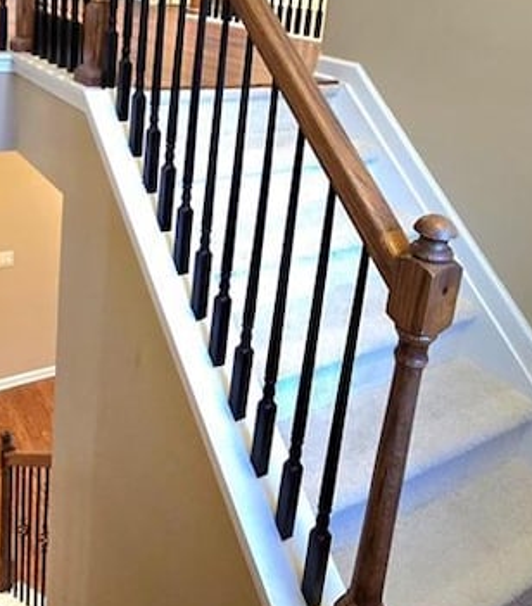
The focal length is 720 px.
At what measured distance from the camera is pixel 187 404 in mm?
1796

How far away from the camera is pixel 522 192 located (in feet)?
7.54

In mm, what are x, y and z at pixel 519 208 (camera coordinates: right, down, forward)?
(772, -304, 2315)

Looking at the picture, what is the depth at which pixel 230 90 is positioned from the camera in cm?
256

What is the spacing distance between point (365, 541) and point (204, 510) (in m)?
0.54

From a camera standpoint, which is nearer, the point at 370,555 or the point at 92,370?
the point at 370,555

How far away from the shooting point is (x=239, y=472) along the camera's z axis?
1.63 meters

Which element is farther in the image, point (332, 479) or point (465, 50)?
point (465, 50)

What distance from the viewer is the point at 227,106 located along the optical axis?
252 centimetres

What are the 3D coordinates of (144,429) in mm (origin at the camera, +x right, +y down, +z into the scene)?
(-350, 350, 2033)

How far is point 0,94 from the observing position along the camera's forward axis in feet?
8.66

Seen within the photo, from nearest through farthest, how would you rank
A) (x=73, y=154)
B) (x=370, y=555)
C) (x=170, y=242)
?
(x=370, y=555) → (x=170, y=242) → (x=73, y=154)

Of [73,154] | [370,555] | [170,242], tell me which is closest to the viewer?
[370,555]

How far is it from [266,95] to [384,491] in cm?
176

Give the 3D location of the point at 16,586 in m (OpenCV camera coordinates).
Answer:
(-1.35, 1.51, 3.87)

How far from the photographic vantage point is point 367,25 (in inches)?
106

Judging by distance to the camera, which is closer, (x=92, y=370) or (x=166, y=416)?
(x=166, y=416)

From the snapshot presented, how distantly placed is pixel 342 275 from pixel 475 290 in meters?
0.44

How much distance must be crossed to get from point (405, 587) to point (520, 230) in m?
1.12

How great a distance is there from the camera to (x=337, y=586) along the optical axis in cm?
158

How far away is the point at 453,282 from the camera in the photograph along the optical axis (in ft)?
3.81

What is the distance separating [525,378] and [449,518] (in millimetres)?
521

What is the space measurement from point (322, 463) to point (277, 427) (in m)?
0.15
